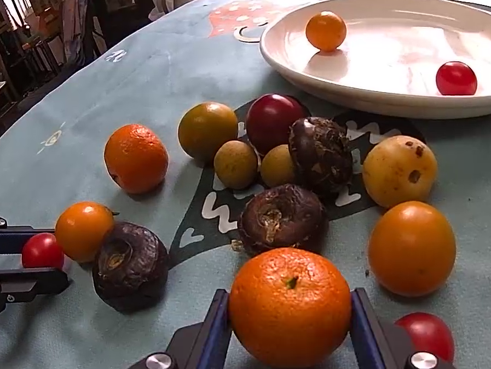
Which direction should a lid resting on the tangerine at column 289, row 308 be shifted in the image to cover the red tomato at column 429, row 333 instead, left or right?
Answer:
Right
Rotate the picture so its right edge becomes the top. Is the red tomato at column 429, row 333 now below or above the tangerine at column 289, row 308?
Answer:
Above
